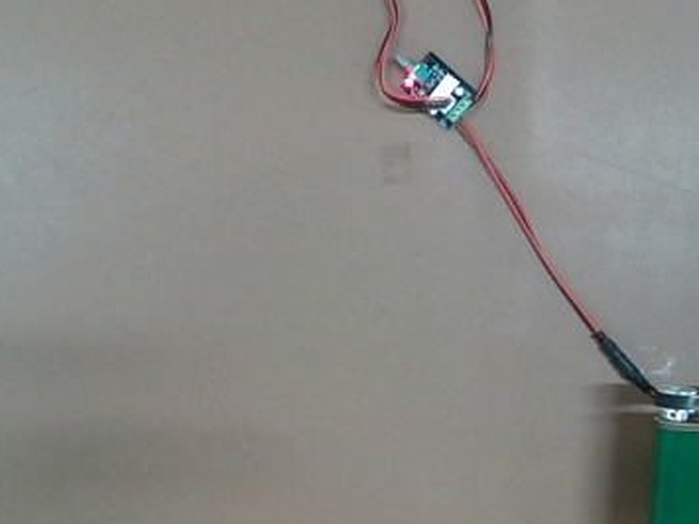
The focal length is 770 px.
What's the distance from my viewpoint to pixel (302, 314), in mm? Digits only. 584
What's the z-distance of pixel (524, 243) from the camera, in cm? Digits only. 58.1
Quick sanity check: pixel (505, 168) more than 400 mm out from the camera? Yes
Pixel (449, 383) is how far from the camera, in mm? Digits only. 585
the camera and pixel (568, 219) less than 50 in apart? Yes
